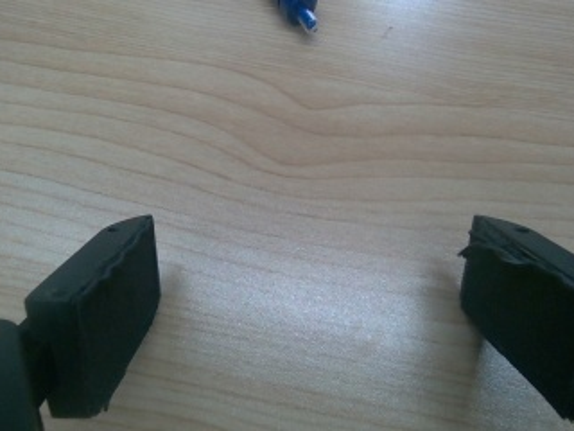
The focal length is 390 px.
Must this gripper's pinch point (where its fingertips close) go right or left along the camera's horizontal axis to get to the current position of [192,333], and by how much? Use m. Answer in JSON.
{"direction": "left", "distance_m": 0.030}

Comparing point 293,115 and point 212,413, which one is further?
point 293,115

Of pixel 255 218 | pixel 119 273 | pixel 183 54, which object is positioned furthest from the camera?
pixel 183 54

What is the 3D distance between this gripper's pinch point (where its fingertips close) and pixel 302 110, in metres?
0.047

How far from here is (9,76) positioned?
139 mm

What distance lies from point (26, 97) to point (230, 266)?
3.88 inches

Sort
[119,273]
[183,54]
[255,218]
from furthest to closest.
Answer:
1. [183,54]
2. [255,218]
3. [119,273]

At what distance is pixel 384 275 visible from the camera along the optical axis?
106mm

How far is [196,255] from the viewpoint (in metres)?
0.108

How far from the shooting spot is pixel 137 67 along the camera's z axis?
142 millimetres

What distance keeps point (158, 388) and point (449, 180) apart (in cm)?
10.1

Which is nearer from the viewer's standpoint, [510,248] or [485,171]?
[510,248]

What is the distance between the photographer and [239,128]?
0.130 m

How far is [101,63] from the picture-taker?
0.143 metres

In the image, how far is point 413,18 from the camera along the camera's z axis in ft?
0.521

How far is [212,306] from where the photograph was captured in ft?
0.331

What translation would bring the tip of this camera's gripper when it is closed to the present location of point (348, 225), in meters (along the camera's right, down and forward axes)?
(0.012, -0.004, 0.001)

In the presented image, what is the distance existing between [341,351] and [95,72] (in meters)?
0.128

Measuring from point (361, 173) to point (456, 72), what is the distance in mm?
60

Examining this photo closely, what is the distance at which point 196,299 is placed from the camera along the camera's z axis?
10.2 cm

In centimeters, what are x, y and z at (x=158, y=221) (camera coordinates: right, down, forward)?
(-3.7, 0.2, 11.2)

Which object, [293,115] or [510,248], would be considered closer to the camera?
[510,248]

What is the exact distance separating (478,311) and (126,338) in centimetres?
7.7

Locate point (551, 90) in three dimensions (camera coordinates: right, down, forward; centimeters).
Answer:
(9.5, -4.5, 14.1)

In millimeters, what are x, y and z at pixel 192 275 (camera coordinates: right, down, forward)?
(-25, 16, 105)

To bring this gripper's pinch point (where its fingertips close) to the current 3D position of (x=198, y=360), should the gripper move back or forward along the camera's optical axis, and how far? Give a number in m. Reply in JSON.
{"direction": "back", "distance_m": 0.018}

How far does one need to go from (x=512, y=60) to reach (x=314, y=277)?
0.382 feet
